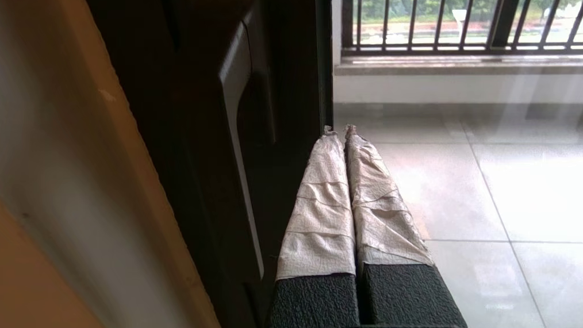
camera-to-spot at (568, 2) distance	5.7 ft
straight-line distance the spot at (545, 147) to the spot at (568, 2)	2.5 ft
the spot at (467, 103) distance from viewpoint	6.3 ft
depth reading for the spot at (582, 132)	5.6 ft
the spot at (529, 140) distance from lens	5.5 ft
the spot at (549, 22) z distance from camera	5.9 ft
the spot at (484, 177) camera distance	5.1 ft
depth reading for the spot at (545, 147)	5.4 ft
